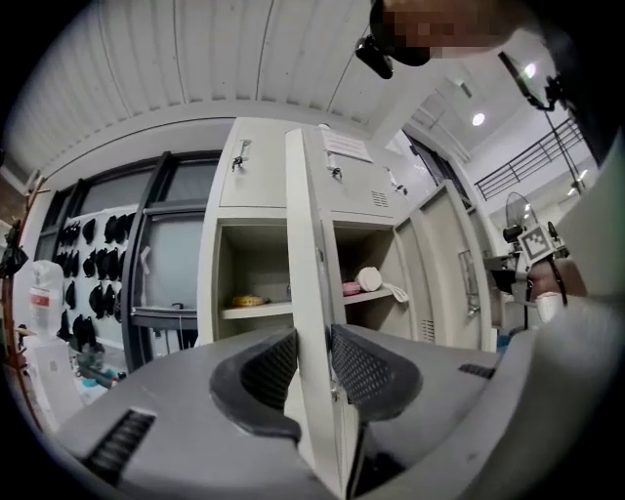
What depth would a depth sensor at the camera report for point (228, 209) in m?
0.318 meters
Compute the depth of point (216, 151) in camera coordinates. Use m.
1.177 meters
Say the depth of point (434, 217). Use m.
0.303 meters
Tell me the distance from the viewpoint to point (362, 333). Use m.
0.093 meters
